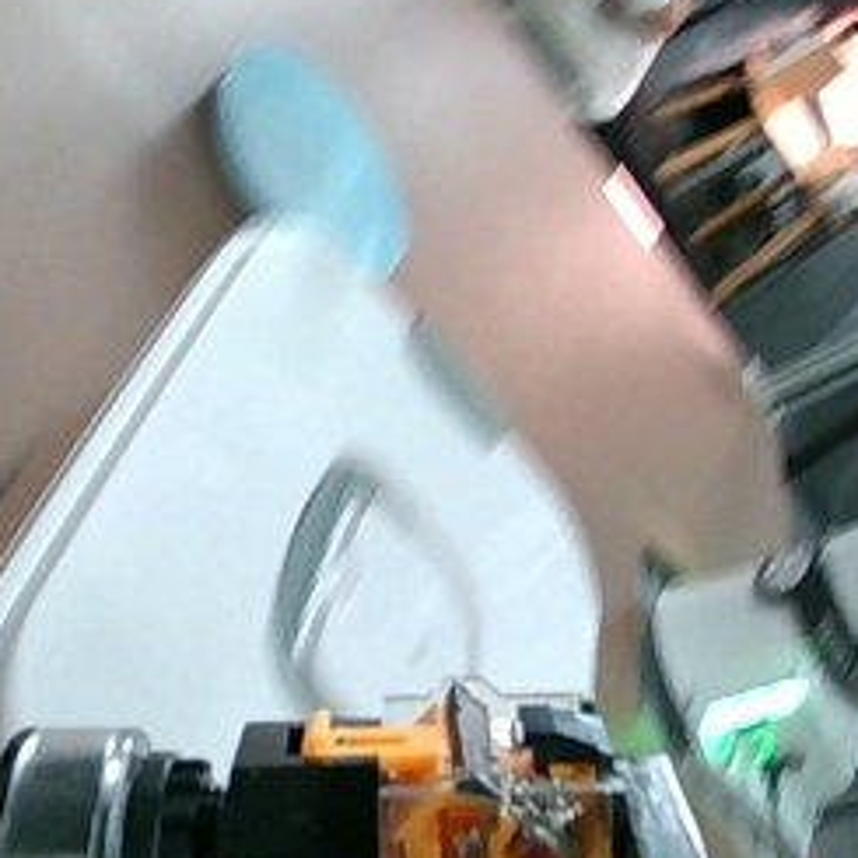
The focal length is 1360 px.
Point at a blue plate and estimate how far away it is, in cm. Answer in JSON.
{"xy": [302, 155], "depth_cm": 92.6}
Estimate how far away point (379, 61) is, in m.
1.221
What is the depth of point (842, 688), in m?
0.963
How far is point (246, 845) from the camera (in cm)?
13.3
